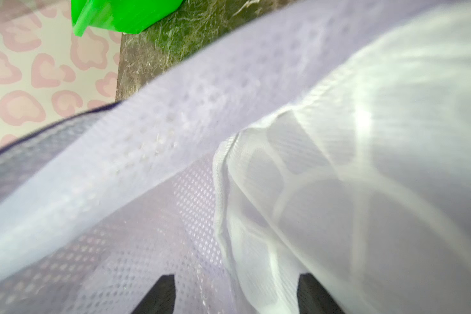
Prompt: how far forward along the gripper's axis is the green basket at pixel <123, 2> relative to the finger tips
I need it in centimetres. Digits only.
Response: 22.5

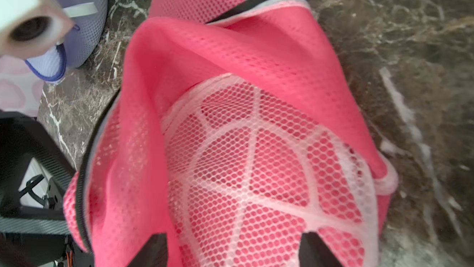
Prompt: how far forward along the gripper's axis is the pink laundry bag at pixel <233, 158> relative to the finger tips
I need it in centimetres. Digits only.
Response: 6.0

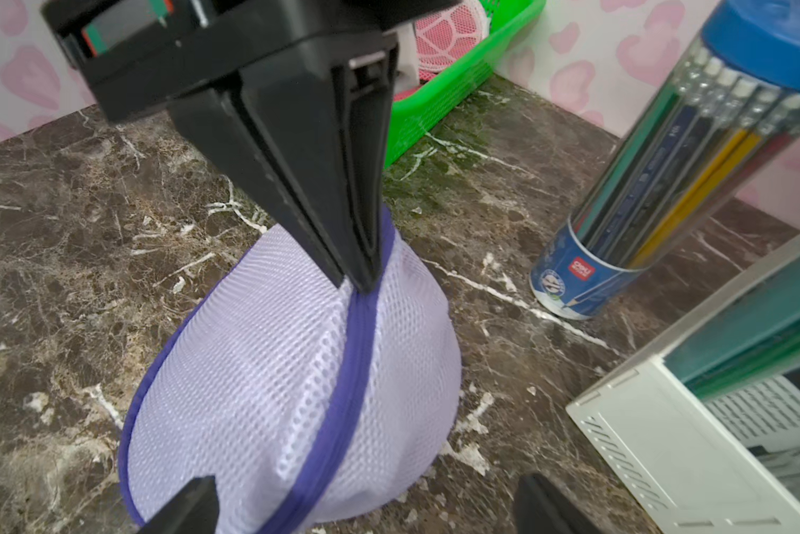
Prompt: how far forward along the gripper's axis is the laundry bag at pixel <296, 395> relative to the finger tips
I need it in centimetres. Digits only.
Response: 2.8

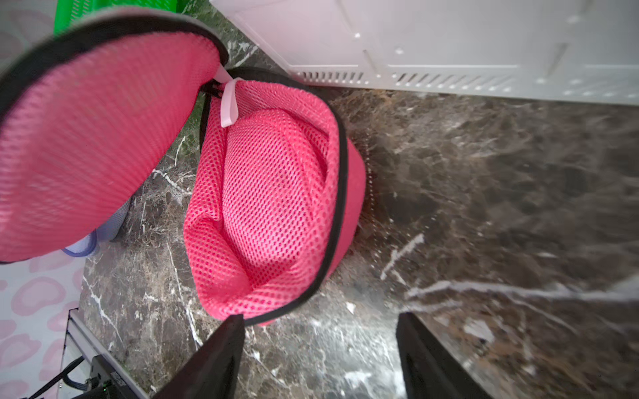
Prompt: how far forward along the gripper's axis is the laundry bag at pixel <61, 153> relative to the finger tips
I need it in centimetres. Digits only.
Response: 3.2

